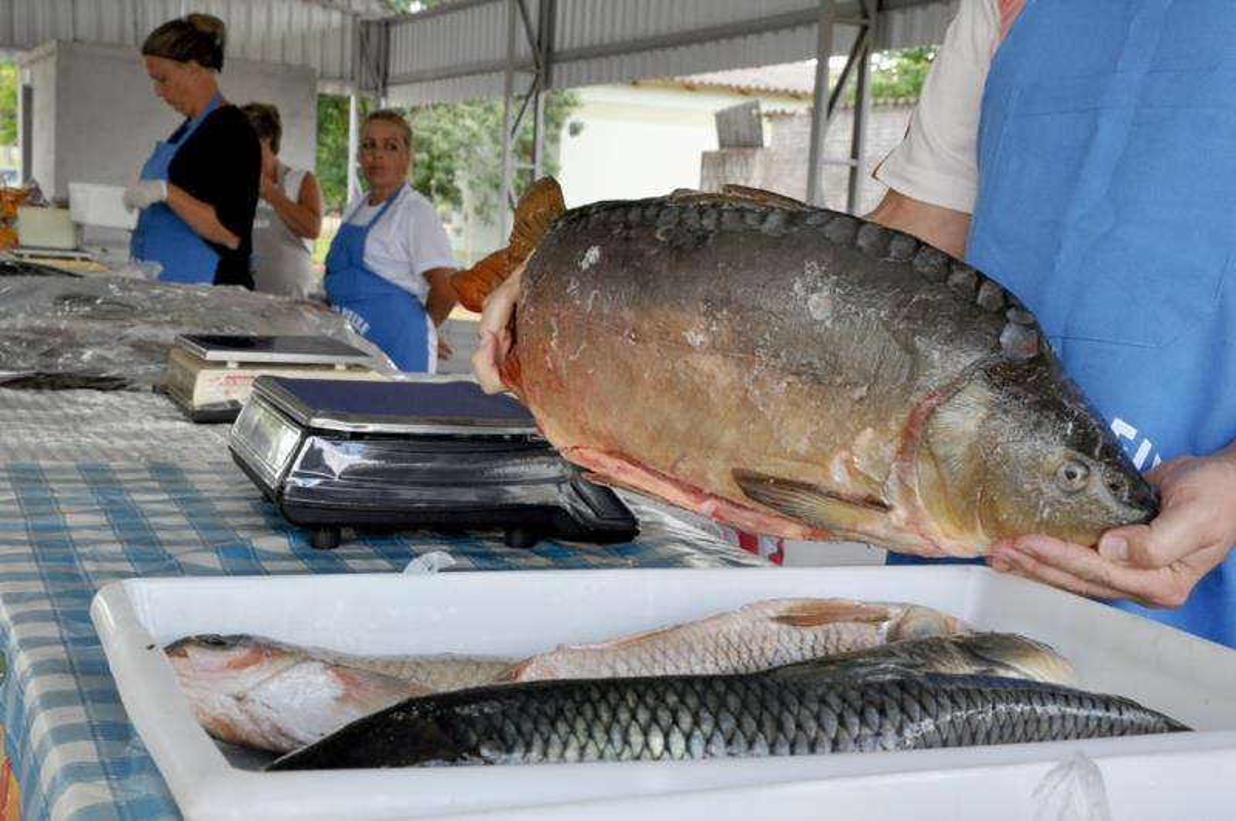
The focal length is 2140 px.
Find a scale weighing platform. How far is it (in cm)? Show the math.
Location: (414, 463)
Endpoints: (232, 429), (634, 515)
Size in pixels = sqrt((634 - 232)^2 + (515 - 429)^2) = 411 px
Actual size: about 36.7 cm
Depth = focal length * actual size / size in pixels = 2140 * 36.7 / 411 = 191.1 cm
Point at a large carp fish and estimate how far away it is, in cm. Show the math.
Location: (801, 376)
Endpoints: (467, 271), (1153, 493)
Size in pixels = sqrt((1153 - 467)^2 + (493 - 271)^2) = 721 px
Actual size: about 50.2 cm
Depth = focal length * actual size / size in pixels = 2140 * 50.2 / 721 = 149.0 cm
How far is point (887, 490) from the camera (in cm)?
146.9
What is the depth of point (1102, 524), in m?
1.477
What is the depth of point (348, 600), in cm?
150.7
